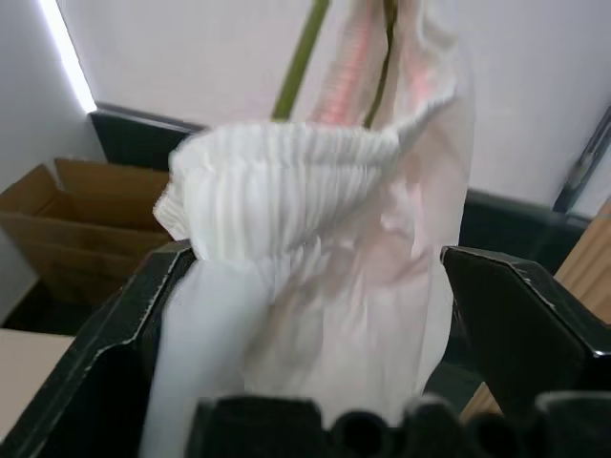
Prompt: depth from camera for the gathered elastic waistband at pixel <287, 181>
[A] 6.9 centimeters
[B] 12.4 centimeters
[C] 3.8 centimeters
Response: [A] 6.9 centimeters

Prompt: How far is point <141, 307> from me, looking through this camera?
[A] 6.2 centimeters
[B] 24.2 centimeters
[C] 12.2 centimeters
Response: [A] 6.2 centimeters

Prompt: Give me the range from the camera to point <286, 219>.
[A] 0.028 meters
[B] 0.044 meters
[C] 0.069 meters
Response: [C] 0.069 meters

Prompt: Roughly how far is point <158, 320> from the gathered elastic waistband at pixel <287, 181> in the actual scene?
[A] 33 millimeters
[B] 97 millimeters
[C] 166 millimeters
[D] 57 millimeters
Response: [A] 33 millimeters

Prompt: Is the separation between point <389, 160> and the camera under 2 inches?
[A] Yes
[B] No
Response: [B] No

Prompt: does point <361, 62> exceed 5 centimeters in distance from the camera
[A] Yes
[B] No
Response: [A] Yes

